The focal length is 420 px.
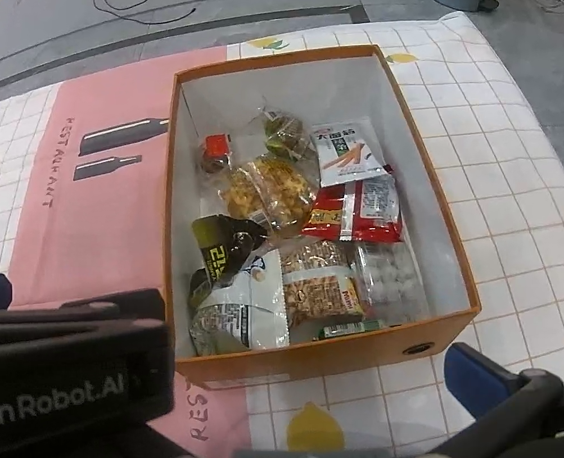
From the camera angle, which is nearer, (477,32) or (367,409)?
(367,409)

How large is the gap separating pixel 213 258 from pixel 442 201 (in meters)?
0.176

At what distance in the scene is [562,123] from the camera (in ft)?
3.169

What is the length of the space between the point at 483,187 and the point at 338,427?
290 mm

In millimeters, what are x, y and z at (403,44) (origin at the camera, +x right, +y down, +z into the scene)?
(173, -272, 556)

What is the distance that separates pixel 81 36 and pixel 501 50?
1.538 metres

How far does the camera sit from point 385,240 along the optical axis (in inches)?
14.00

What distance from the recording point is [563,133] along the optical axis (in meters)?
0.948

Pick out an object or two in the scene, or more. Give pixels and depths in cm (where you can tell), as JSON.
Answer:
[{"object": "orange box", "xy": [329, 362]}, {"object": "snack packets", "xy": [294, 226], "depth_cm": 39.1}]

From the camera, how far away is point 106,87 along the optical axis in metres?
0.577

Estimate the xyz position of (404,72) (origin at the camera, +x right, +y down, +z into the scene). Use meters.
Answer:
(0.161, -0.212, 0.521)

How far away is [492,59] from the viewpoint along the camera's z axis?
53.1 centimetres

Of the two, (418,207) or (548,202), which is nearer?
(418,207)

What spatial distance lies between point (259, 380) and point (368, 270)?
0.127 metres

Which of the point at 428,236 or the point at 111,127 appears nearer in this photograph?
the point at 428,236

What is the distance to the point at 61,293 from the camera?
405 millimetres

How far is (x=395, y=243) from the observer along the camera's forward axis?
362 millimetres

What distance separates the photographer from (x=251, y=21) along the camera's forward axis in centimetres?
130.6
